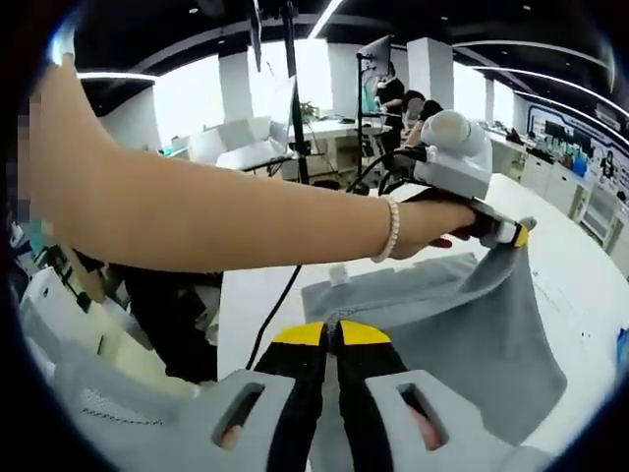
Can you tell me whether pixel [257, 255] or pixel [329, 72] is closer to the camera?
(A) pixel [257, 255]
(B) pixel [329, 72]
A
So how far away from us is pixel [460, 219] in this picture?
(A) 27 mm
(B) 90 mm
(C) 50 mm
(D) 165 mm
D
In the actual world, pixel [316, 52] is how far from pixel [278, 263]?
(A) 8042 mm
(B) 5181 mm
B
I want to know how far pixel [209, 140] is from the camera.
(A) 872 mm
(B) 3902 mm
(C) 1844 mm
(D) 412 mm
B
